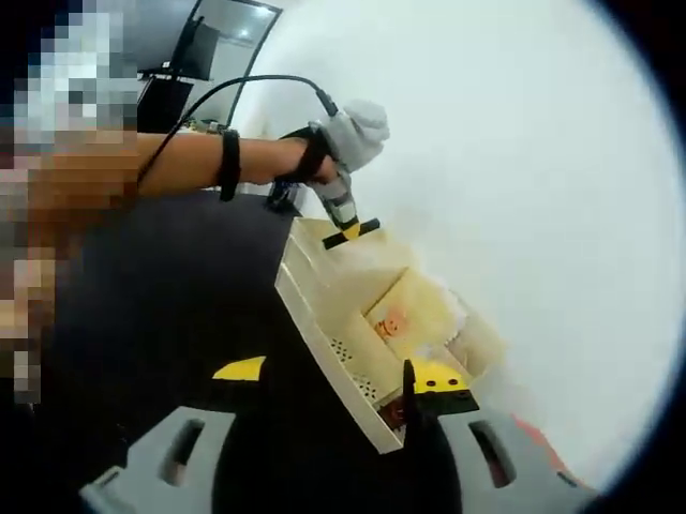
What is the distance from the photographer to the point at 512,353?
265 mm

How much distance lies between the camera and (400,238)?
1.456 ft

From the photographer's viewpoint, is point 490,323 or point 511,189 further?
point 490,323

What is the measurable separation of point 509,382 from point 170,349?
1.720 ft

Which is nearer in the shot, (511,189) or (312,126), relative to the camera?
(312,126)

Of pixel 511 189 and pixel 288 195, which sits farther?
pixel 288 195

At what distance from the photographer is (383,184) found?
476 millimetres

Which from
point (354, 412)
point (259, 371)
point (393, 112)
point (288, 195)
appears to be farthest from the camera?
point (288, 195)

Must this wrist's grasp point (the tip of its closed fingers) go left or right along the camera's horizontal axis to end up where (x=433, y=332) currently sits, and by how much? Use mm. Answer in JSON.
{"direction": "right", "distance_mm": 123}

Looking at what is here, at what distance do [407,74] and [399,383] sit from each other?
0.622 meters

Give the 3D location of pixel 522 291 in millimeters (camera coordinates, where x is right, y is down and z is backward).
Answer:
(279, 55, -262)

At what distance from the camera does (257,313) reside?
0.348 meters

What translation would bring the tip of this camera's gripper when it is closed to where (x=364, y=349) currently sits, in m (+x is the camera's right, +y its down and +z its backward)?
(0.025, 0.086, -0.191)

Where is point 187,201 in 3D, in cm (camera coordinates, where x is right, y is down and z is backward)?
(-43.9, -15.4, -52.7)

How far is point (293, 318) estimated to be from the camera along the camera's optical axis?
1.205 feet

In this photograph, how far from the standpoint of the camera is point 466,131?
0.316m

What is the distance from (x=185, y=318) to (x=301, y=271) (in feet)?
0.650

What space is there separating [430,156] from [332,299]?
1.044 feet

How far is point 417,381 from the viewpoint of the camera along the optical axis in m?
0.081

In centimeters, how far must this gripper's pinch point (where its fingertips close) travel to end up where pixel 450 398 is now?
6.9

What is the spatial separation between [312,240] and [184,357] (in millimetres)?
244

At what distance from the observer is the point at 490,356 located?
271mm

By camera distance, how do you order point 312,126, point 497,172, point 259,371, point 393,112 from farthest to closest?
point 393,112 > point 497,172 > point 312,126 > point 259,371

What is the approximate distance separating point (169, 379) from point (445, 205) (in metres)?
0.499

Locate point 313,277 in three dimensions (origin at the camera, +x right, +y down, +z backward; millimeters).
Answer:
(-38, 31, -314)

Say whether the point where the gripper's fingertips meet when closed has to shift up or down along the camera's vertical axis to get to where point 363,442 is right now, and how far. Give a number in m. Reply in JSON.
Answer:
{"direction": "down", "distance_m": 0.192}

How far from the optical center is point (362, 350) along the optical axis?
1.054 feet
